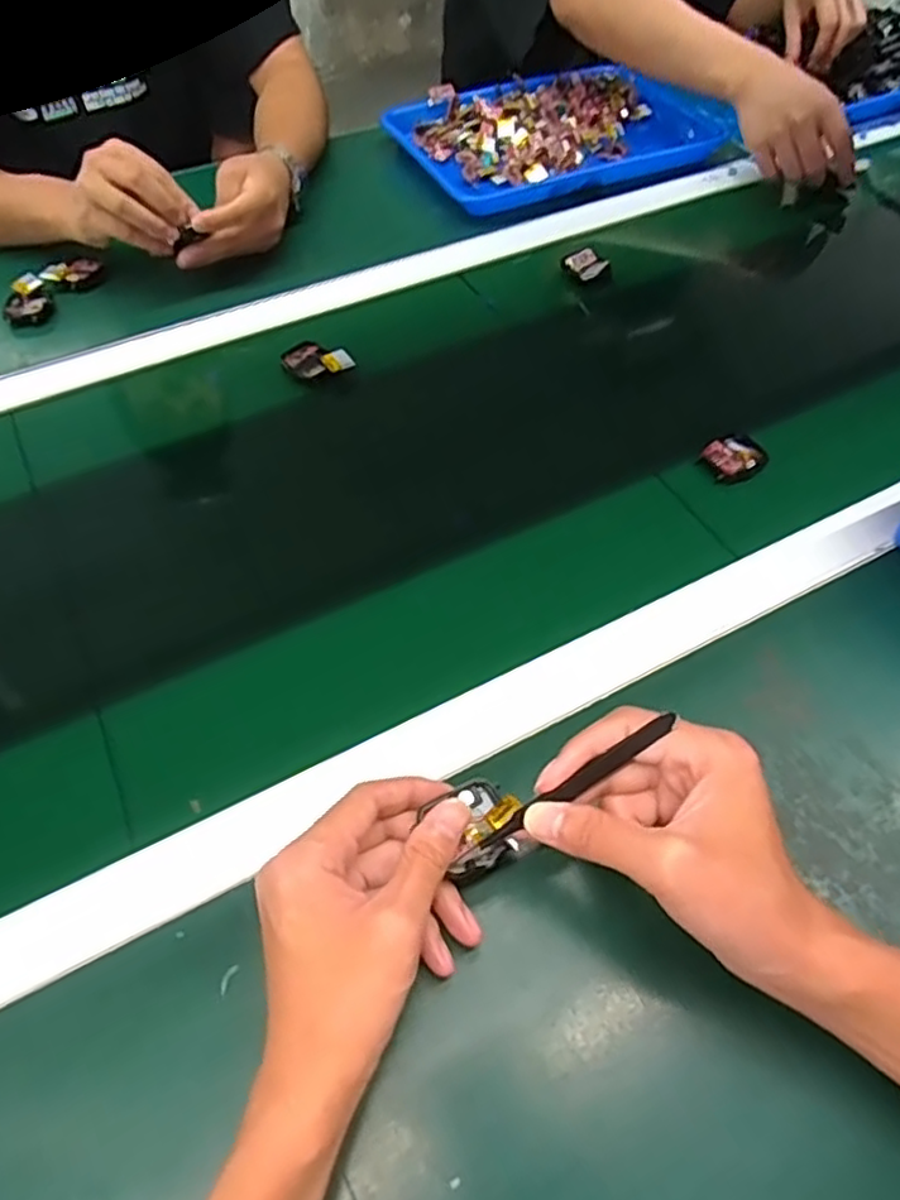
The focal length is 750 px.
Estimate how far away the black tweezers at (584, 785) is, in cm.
33.6
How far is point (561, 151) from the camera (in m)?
0.824
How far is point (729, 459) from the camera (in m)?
0.545
